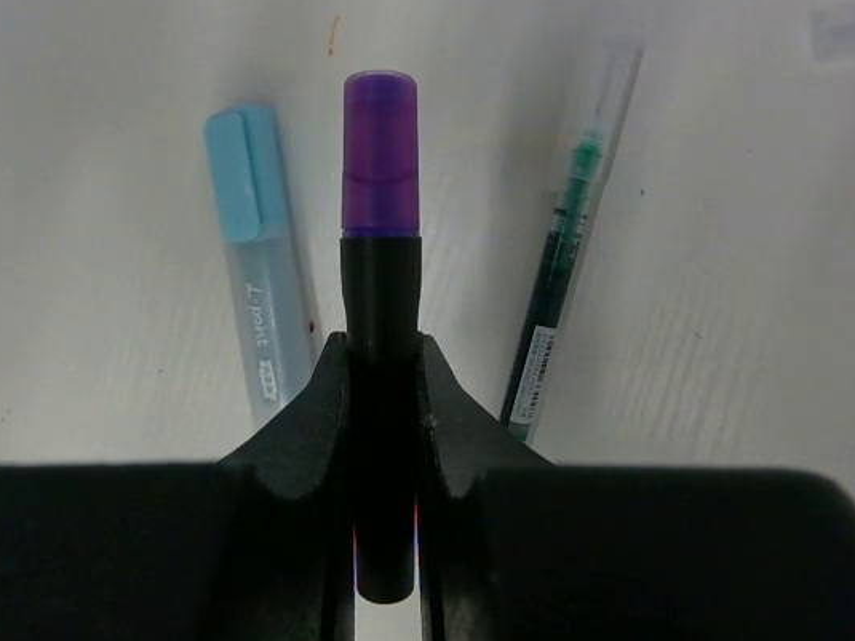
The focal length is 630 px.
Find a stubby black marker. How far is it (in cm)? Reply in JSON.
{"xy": [379, 278], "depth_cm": 11.7}
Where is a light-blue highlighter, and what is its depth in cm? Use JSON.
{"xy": [264, 262], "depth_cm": 20.3}
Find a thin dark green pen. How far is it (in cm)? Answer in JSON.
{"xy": [568, 254], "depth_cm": 18.0}
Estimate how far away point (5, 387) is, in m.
0.254
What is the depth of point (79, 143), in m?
0.240
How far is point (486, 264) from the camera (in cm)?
19.4
